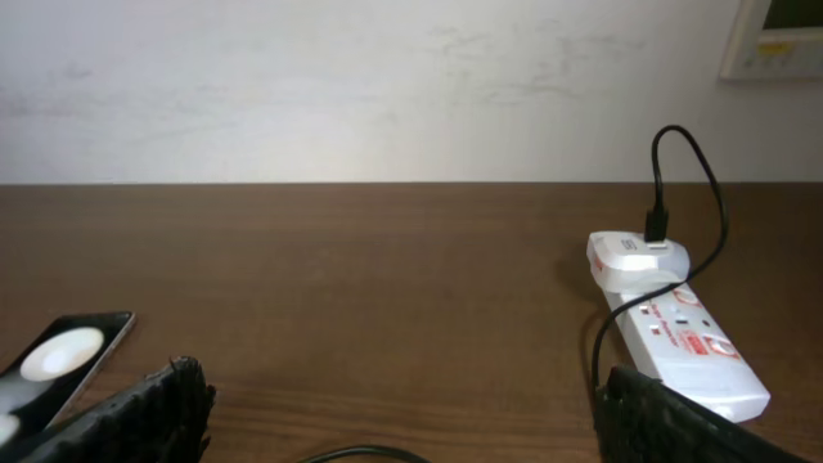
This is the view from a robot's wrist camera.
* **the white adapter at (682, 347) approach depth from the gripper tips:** 0.157 metres
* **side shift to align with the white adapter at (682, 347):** Right: 0.189 metres
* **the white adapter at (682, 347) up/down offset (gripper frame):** Down: 0.122 metres
